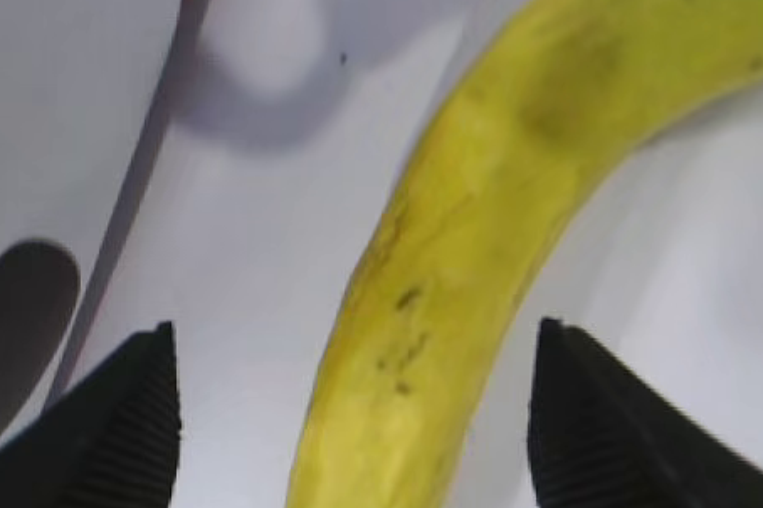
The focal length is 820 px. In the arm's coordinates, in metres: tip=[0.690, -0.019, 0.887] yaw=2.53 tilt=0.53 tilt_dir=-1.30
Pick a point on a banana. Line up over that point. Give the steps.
Banana: at (489, 258)
Where the gripper would land: (412, 337)
Gap right in the image: about 0.012 m
Gap up in the image: about 0.014 m
Image right, in the arm's axes = (cos(yaw), sin(yaw)) = (cos(2.53), sin(2.53)) = (-0.819, 0.574)
Image up, in the arm's axes = (-sin(yaw), cos(yaw)) = (-0.574, -0.819)
Move = gap right * image right + gap up * image up = 0.012 * (-0.819, 0.574) + 0.014 * (-0.574, -0.819) = (-0.018, -0.005) m
New position = tip + move = (0.690, -0.019) + (-0.018, -0.005) = (0.672, -0.024) m
Distance to move = sqrt((-0.018)^2 + (-0.005)^2) = 0.019 m
Lined up to begin with (within 0.02 m)? 0.019 < 0.02, so yes
